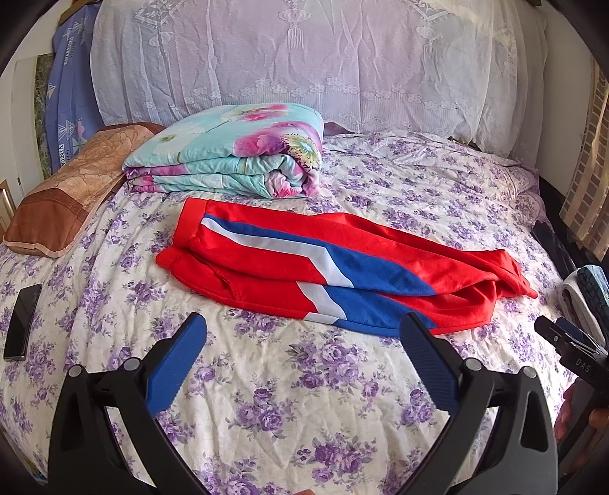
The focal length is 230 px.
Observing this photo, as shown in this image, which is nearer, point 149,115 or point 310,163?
point 310,163

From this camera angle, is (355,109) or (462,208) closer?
(462,208)

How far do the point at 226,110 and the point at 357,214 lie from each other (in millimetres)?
481

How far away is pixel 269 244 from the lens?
312mm

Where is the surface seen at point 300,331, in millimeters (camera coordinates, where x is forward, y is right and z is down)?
(233, -2, 84)

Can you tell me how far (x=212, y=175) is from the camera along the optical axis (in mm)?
420

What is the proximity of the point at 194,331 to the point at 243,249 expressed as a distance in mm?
215

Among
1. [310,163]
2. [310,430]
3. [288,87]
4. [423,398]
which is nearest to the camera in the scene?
[310,430]

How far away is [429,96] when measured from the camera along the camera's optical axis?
22.53 inches

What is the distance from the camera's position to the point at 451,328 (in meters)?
0.24

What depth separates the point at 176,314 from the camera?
236 millimetres

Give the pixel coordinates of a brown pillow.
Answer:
(72, 186)

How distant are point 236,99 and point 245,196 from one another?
470mm

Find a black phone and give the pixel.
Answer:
[23, 320]

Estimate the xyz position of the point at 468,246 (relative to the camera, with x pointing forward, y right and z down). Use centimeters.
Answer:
(39.4, 34.3, -0.8)

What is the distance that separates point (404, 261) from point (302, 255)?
0.14 m

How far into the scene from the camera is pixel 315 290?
271mm

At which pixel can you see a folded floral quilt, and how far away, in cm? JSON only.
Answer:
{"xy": [228, 156], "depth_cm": 40.9}

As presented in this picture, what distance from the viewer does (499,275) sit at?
27.5cm

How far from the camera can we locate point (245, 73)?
22.90 inches
